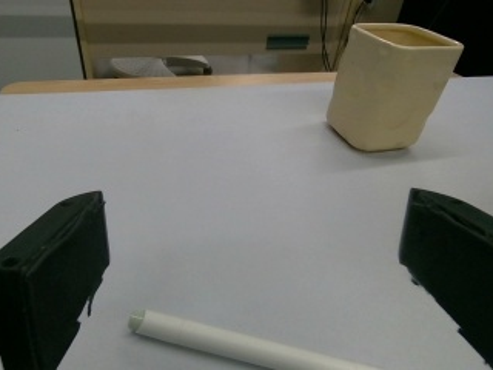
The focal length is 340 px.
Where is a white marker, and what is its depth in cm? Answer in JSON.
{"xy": [191, 335], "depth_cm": 17.6}
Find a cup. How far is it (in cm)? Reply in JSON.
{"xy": [399, 57], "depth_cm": 28.2}
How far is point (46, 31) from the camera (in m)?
1.157
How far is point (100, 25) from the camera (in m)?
1.283
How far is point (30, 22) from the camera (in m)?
1.125
